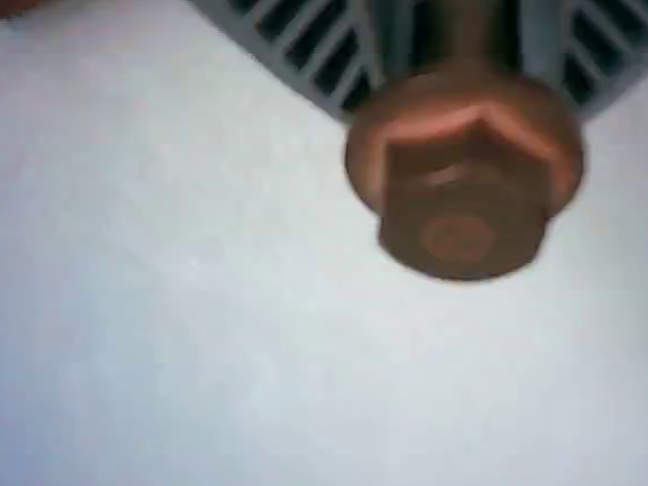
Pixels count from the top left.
* **deeper object, point <607, 140> vs point <9, 359>:** Point <9, 359>.
* **viewer distance to point <341, 467>:** 22.5 cm.
* **Euclidean distance point <341, 467> to point <104, 397>:** 10.3 cm.
* **point <104, 397> camera distance:** 20.3 cm.
* **depth at point <626, 208>:** 17.5 cm.
